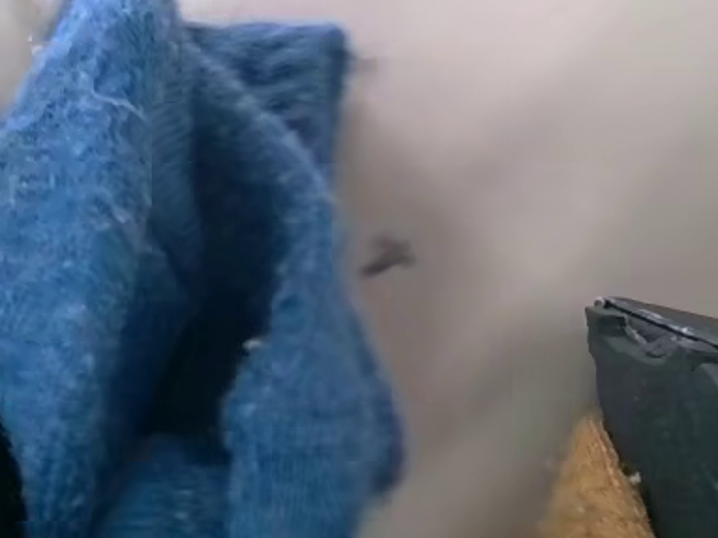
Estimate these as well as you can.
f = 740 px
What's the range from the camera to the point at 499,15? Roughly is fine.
The point at 499,15 is at a depth of 129mm.
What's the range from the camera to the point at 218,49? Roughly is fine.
The point at 218,49 is at a depth of 116mm.
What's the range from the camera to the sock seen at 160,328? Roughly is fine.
The sock seen at 160,328 is at a depth of 77mm.
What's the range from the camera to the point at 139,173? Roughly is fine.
The point at 139,173 is at a depth of 68mm.
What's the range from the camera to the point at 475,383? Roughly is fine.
The point at 475,383 is at a depth of 107mm.
